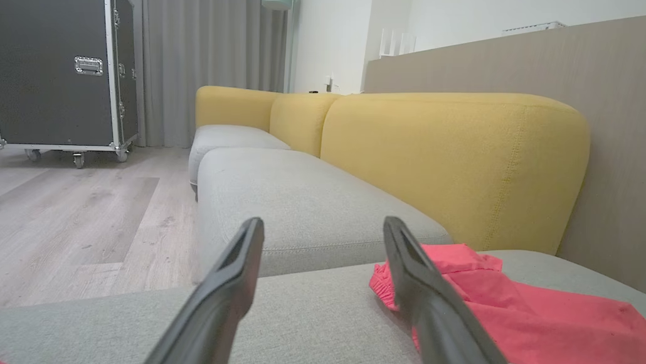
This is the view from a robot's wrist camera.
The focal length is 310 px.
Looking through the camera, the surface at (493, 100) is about 0.78 meters away.
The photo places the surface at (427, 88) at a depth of 1.40 meters.
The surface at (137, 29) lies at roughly 2.93 meters from the camera.
